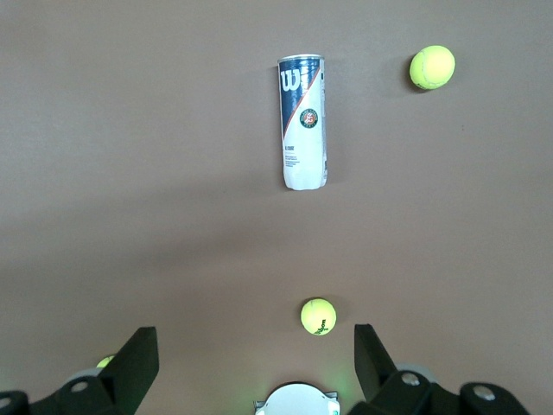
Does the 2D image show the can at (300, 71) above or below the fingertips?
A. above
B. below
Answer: A
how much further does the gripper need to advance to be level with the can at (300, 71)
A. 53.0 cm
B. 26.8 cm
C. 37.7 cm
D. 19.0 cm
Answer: C
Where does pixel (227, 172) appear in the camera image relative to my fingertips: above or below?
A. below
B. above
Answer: B
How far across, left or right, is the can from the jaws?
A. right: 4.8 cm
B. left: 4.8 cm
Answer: A
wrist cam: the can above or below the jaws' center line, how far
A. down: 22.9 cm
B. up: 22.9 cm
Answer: B
